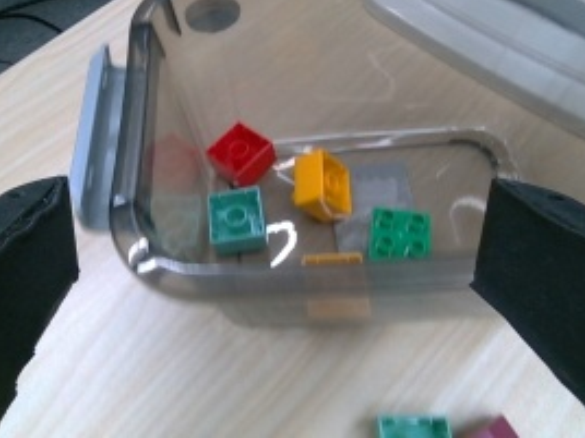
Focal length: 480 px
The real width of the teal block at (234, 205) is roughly 1.2 in.
